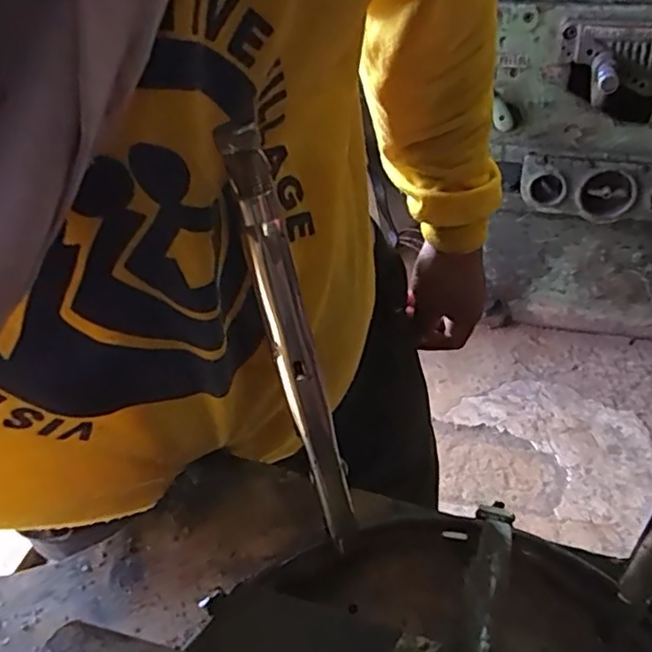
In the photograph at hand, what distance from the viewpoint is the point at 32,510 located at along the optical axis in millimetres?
273

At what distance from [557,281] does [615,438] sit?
16.53 inches

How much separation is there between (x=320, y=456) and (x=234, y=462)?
0.106 meters

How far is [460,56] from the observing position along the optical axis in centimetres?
38.4

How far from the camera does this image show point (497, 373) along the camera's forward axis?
4.665ft

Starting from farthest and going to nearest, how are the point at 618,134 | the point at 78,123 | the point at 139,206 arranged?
the point at 618,134
the point at 139,206
the point at 78,123

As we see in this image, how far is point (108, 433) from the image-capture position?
26.2 centimetres

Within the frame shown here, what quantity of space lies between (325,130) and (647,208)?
1.119m

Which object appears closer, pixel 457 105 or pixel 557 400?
pixel 457 105

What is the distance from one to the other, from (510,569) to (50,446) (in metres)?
0.199

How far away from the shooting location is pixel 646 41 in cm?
97.4

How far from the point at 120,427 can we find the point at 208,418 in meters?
0.039

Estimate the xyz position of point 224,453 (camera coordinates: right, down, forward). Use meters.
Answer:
(-0.052, 0.068, 0.327)

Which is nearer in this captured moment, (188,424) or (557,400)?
(188,424)

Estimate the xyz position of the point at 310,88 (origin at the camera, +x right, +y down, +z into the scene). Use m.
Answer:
(-0.005, -0.092, 0.241)

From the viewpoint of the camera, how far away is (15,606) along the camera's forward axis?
286mm

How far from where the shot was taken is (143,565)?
29.2cm

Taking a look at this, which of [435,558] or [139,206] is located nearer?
[139,206]

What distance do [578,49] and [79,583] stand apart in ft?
3.536

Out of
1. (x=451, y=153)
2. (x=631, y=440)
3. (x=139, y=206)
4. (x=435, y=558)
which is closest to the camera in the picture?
(x=139, y=206)

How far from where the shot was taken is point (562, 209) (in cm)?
121.9

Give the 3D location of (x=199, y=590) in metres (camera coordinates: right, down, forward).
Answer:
(-0.056, 0.121, 0.281)

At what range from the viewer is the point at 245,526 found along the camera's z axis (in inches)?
11.82
